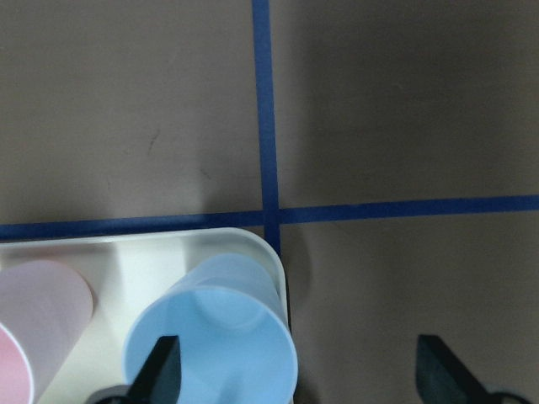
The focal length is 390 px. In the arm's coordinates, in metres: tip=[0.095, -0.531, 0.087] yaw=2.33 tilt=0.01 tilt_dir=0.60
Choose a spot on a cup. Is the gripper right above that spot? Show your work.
Cup: at (223, 310)
Spot straight below the gripper: (292, 275)
Gap right in the picture ≈ -0.044 m
Gap up in the picture ≈ -0.022 m
Picture right, in the arm's axes = (cos(yaw), sin(yaw)) = (cos(2.33), sin(2.33)) = (-0.688, 0.725)
Picture up, in the arm's axes = (-sin(yaw), cos(yaw)) = (-0.725, -0.688)
Move = gap right × picture right + gap up × picture up = -0.044 × (-0.688, 0.725) + (-0.022) × (-0.725, -0.688) = (0.046, -0.017) m
Goal = tip + move = (0.095, -0.531) + (0.046, -0.017) = (0.141, -0.548) m
Distance to move = √(0.046² + (-0.017)²) = 0.049 m
Lined up (within 0.02 m)? 0.049 ≥ 0.02, so no
